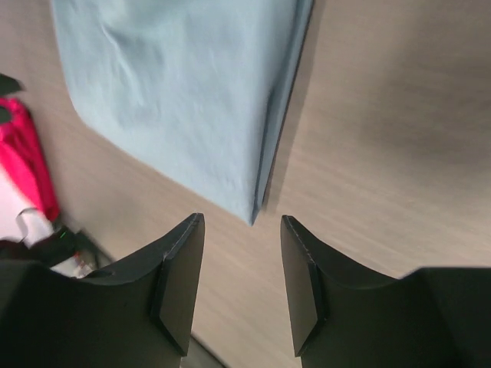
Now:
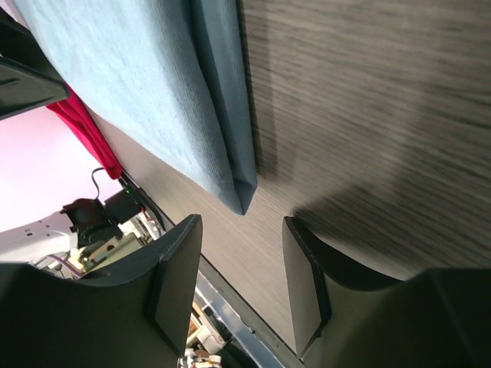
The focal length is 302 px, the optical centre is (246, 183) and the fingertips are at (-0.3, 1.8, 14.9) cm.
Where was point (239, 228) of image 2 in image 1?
[223, 247]
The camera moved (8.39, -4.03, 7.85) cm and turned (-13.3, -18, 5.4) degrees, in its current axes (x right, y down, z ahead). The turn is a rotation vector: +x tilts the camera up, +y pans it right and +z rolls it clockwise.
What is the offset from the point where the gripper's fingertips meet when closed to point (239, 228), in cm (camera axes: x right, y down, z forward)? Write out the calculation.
In image 1: (223, 247)
Lens distortion: small
With the camera's turn undone = (223, 247) rotated by (13.3, 18, -5.4) degrees = (322, 174)
Disparity in x = 322 - 239 = 83 px
Pixels from centre = 322 - 246 = 76 px
Depth = (focal length * move right - pixels from centre * move ahead) / disparity = (302 * 8.39 - 76 * 7.85) / 83 = (2533.78 - 596.6) / 83 = 1937.18 / 83 = 23.3 cm
Right of the camera = (x - centre x) * depth / focal length = (239 - 246) * 23.3 / 302 = -0.5 cm
Down from the camera = (y - centre y) * depth / focal length = (228 - 183) * 23.3 / 302 = 3.5 cm
From the fingertips = (right, down, depth) - fingertips = (-0.5, 3.5, 23.3) - (-0.3, 1.8, 14.9) = (-0.2, 1.7, 8.4) cm
Between the fingers? no
